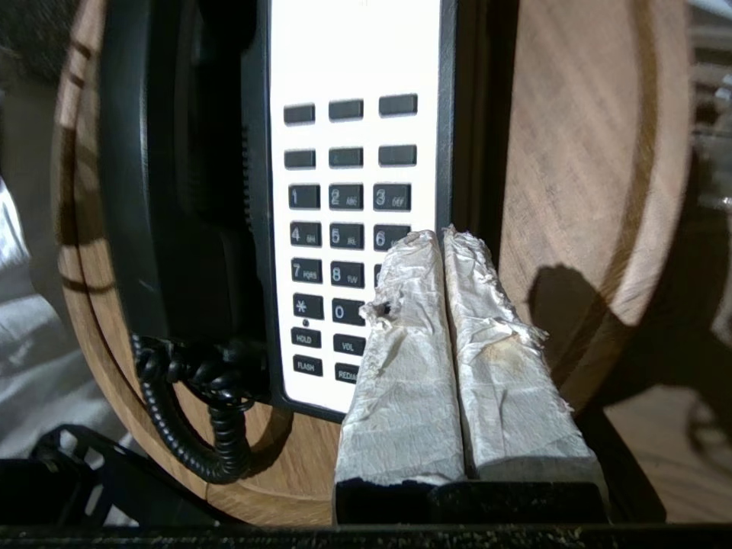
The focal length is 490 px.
Question: Say the depth of the spot at <191, 130>. Measure in centimeters. Digits only.
Answer: 19.7

Question: From where this photo was taken, how far away is the keys at <348, 237>? Measure in centimeters. Digits only.
Answer: 19.4

Question: Checking: how far is the spot at <388, 54> from my camera right now? Measure in centimeters. Digits only.
Answer: 17.7

Question: The spot at <587, 347>: less than 24 centimeters from camera? Answer yes or no.
Answer: yes

Question: Roughly how far is the spot at <587, 347> from the spot at <388, 54> in the actual scene? Measure in centimeters. Digits only.
Answer: 13.2

Question: What's the z-distance of the spot at <656, 145> from the camera? Measure in centimeters. Digits only.
Answer: 17.0

